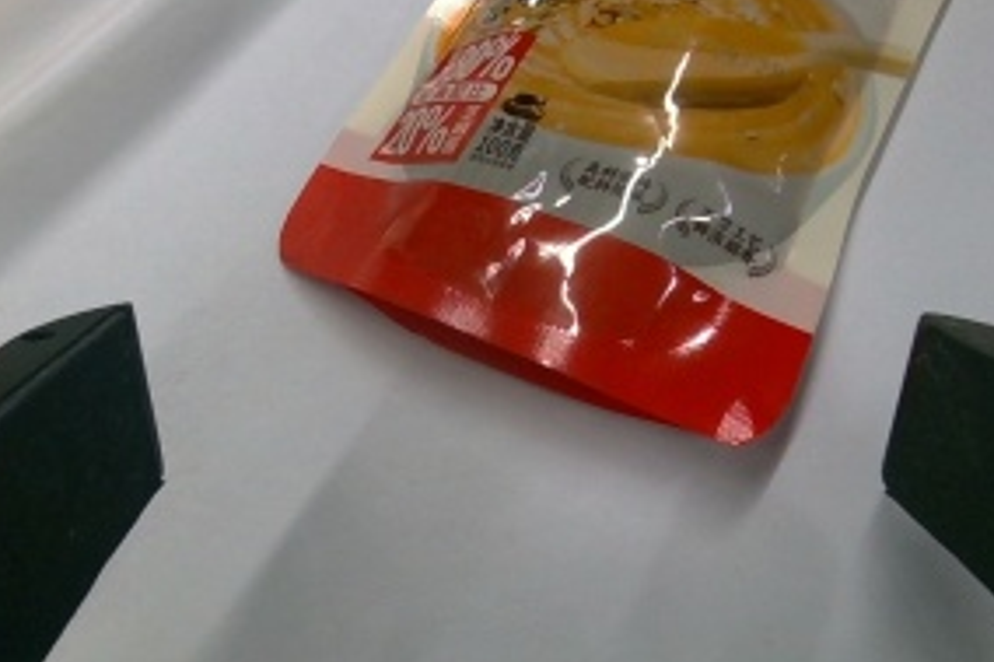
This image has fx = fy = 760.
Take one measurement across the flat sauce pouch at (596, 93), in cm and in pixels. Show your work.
Physical size ≈ 9.0 cm
Opposite edges: (422, 23), (857, 199)
Size in pixels = √((857 - 422)² + (199 - 23)²) = 469 px
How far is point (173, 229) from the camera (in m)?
0.150
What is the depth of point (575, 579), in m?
0.110
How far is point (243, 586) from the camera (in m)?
0.117
